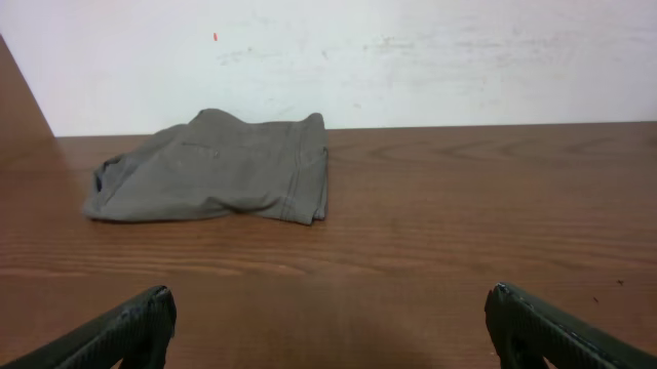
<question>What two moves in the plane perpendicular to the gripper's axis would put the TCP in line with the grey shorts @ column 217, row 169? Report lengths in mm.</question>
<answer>150 mm to the left, 103 mm down</answer>
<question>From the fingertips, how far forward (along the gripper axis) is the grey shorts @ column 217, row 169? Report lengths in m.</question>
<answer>0.333 m</answer>
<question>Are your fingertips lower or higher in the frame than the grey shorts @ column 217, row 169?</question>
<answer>lower</answer>
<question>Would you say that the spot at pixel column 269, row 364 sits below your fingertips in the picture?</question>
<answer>yes</answer>
